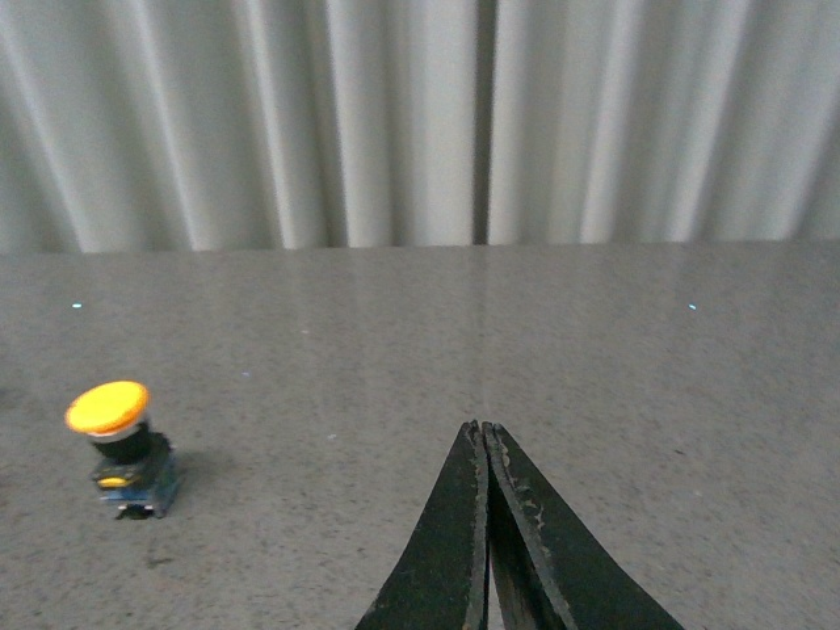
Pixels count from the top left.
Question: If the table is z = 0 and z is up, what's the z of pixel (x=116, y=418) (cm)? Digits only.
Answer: 7.5

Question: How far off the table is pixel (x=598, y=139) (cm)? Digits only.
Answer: 12.6

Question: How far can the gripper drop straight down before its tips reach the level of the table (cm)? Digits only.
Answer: 18.2

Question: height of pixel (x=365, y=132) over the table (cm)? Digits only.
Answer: 13.6

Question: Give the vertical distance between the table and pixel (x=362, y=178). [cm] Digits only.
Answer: 8.3

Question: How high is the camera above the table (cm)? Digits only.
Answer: 25.2

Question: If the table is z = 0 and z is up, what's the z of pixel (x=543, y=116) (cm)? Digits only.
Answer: 15.0

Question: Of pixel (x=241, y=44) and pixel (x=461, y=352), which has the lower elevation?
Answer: pixel (x=461, y=352)

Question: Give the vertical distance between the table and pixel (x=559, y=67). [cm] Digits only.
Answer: 20.1

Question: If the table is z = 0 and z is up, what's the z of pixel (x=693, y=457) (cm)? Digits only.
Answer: 0.0

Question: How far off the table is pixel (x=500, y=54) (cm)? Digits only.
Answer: 21.7

